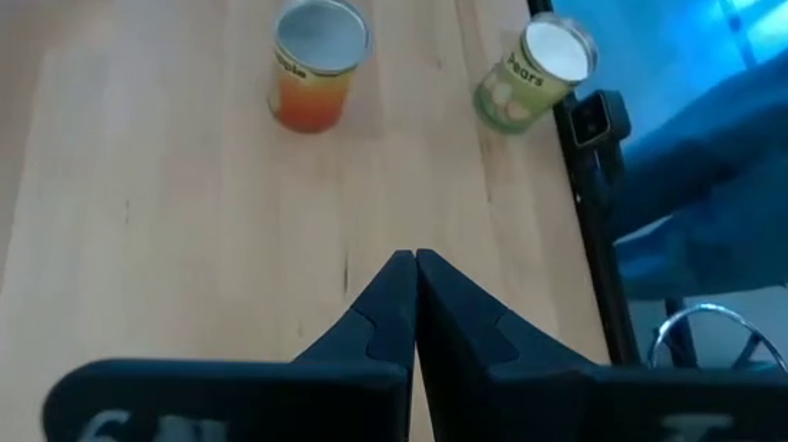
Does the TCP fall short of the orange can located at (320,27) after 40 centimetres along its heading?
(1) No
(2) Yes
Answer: (1) No
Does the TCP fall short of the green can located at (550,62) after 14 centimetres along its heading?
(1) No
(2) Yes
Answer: (2) Yes
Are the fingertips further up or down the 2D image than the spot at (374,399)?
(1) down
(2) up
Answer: (2) up
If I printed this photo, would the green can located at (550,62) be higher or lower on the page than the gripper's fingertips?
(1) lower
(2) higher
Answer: (2) higher
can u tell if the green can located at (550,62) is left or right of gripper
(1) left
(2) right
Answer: (2) right
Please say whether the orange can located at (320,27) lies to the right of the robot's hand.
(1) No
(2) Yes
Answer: (1) No
